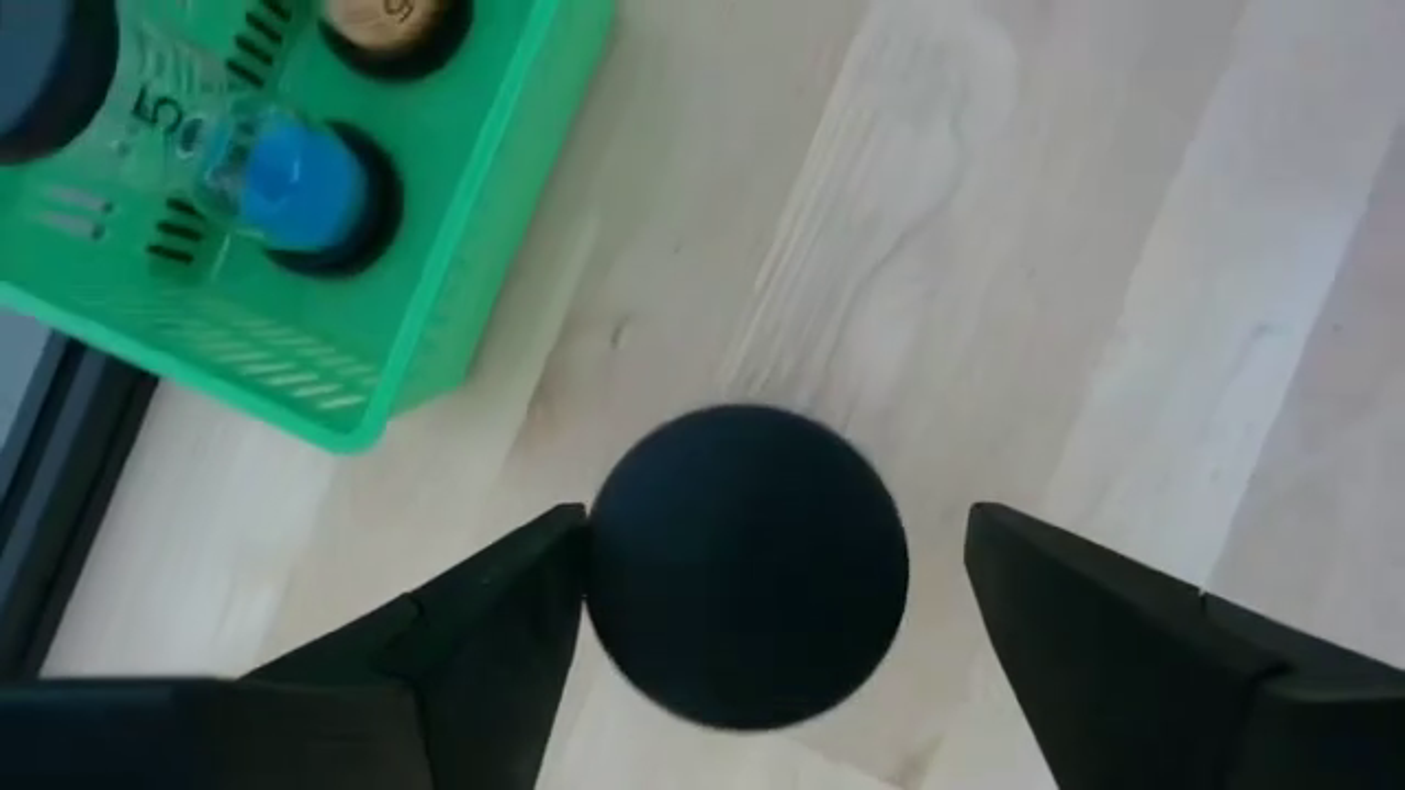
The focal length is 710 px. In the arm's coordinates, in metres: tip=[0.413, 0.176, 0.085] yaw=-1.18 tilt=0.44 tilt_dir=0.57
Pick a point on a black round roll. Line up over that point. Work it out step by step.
Black round roll: pixel (749, 556)
Spot straight below the gripper: (773, 526)
Offset right in the image ≈ -0.002 m
Offset up in the image ≈ -0.003 m
Image right, in the arm's axes = (cos(yaw), sin(yaw)) = (cos(-1.18), sin(-1.18)) = (0.381, -0.925)
Image up, in the arm's axes = (-sin(yaw), cos(yaw)) = (0.925, 0.381)
Move = offset right × image right + offset up × image up = -0.002 × (0.381, -0.925) + (-0.003) × (0.925, 0.381) = (-0.004, 0.001) m
Goal = tip + move = (0.413, 0.176) + (-0.004, 0.001) = (0.409, 0.177) m
Distance to move = √((-0.004)² + 0.001²) = 0.004 m
Already lined up (within 0.02 m)? 0.004 < 0.02, so yes
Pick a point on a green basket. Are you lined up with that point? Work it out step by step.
Green basket: pixel (319, 352)
Spot straight below the gripper: (773, 526)
Offset right in the image ≈ -0.125 m
Offset up in the image ≈ 0.042 m
Image right, in the arm's axes = (cos(yaw), sin(yaw)) = (cos(-1.18), sin(-1.18)) = (0.381, -0.925)
Image up, in the arm's axes = (-sin(yaw), cos(yaw)) = (0.925, 0.381)
Move = offset right × image right + offset up × image up = -0.125 × (0.381, -0.925) + 0.042 × (0.925, 0.381) = (-0.009, 0.132) m
Goal = tip + move = (0.413, 0.176) + (-0.009, 0.132) = (0.404, 0.308) m
Distance to move = √((-0.009)² + 0.132²) = 0.132 m
Lined up (within 0.02 m)? 0.132 ≥ 0.02, so no
